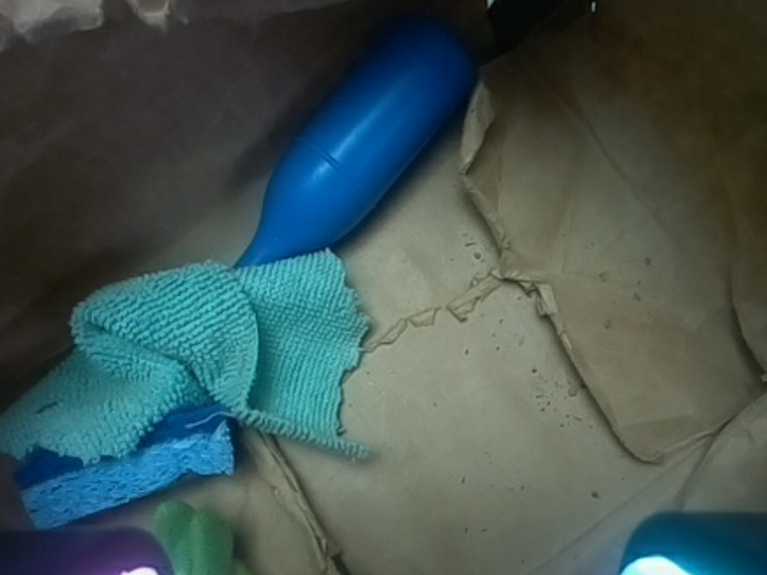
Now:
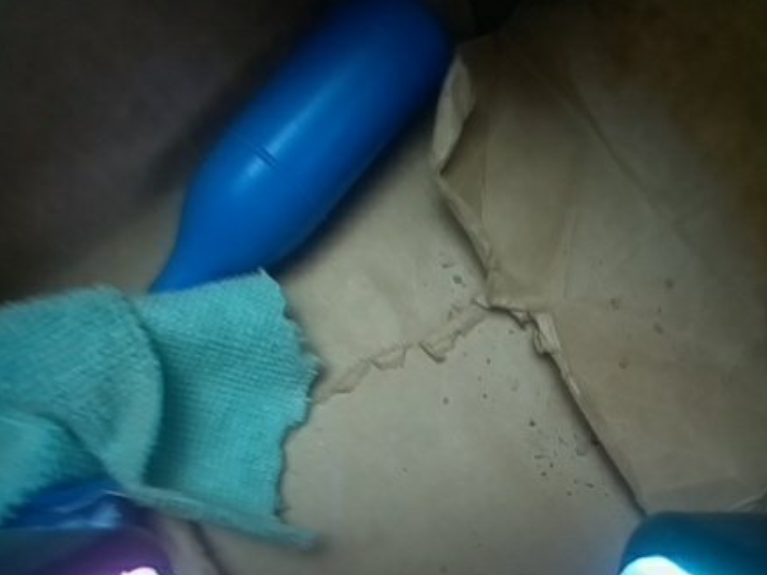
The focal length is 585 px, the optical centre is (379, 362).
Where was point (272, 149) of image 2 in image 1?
[336, 154]
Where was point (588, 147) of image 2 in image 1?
[586, 148]
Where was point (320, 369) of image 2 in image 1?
[369, 325]
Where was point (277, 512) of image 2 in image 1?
[338, 433]
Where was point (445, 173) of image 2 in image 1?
[469, 173]
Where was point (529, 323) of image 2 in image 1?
[534, 292]
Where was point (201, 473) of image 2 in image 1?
[281, 403]
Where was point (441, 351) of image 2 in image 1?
[464, 313]
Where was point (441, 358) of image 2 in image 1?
[464, 318]
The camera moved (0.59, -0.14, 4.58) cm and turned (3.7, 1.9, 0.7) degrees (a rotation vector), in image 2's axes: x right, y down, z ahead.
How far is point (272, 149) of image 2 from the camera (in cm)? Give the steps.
Same point in image 1: (336, 154)
Lens distortion: small
Corrected for the turn = (336, 154) rotated by (-3.7, -1.9, -0.7) degrees = (315, 196)
Parallax in y = 196 − 149 = 47 px
Pixels from centre = 196 − 362 = -166 px
Depth = (focal length × move down − pixels from centre × move ahead) ÷ parallax = (585 × (-0.14) − (-166) × 4.58) ÷ 47 = (-81.9 − (-760.28)) ÷ 47 = 678.38 ÷ 47 = 14.4 cm
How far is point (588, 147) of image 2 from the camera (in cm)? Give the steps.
Same point in image 1: (586, 148)
Lens distortion: small
Corrected for the turn = (586, 148) rotated by (-3.7, -1.9, -0.7) degrees = (558, 190)
Parallax in y = 190 − 147 = 43 px
Pixels from centre = 190 − 362 = -172 px
Depth = (focal length × move down − pixels from centre × move ahead) ÷ parallax = (585 × (-0.14) − (-172) × 4.58) ÷ 43 = (-81.9 − (-787.76)) ÷ 43 = 705.86 ÷ 43 = 16.4 cm
